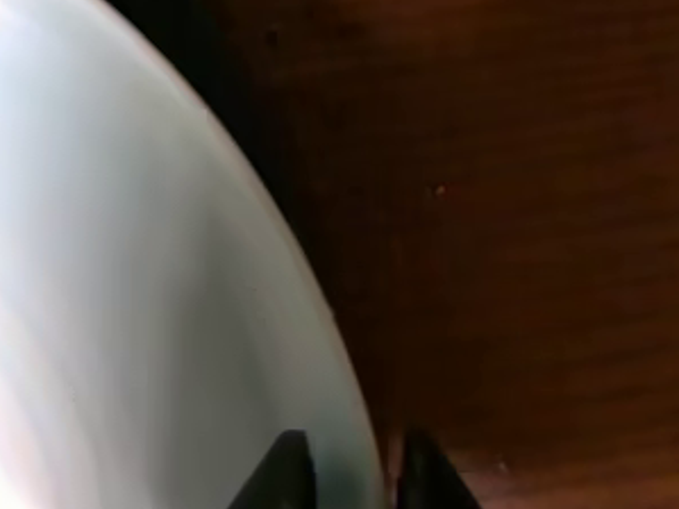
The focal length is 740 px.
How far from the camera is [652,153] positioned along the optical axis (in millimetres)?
116

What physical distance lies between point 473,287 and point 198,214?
0.045 metres

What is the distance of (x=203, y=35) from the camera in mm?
114

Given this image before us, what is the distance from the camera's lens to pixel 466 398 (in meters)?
0.120

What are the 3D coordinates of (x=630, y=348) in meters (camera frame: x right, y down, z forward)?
(0.047, 0.015, 0.119)

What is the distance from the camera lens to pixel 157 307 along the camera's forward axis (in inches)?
4.52

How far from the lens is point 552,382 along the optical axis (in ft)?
0.393

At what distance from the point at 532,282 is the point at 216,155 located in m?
0.054

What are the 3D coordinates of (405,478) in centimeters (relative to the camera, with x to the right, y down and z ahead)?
(0.7, 2.5, 8.4)

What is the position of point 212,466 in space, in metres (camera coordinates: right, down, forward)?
(-0.020, 0.033, 0.117)

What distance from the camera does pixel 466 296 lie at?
0.119m

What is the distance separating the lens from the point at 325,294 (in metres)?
0.119

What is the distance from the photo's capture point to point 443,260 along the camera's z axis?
0.119 m

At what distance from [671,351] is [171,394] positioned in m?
0.080

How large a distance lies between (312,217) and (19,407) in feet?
0.186

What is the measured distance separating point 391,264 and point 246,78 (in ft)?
0.124

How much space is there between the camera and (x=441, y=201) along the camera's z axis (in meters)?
0.118

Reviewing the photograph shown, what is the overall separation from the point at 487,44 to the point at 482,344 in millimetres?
48
